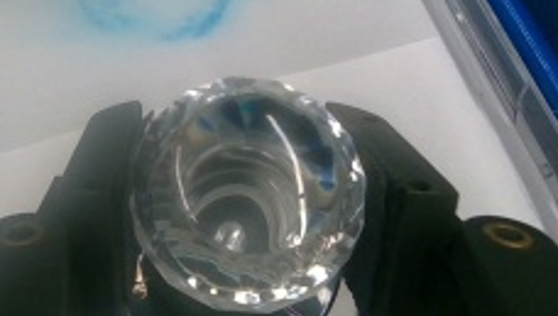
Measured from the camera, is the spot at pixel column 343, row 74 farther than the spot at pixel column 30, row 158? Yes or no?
Yes.
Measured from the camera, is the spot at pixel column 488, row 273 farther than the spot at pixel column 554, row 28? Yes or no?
No.
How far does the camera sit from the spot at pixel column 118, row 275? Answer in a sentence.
The camera is 75 mm from the spot at pixel column 118, row 275.
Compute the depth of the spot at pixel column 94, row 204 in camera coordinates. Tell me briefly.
Roughly 72 mm from the viewpoint.
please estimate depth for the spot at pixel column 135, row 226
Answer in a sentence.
The camera is 78 mm from the spot at pixel column 135, row 226.
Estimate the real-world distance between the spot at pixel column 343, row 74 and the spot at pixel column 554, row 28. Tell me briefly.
56 mm
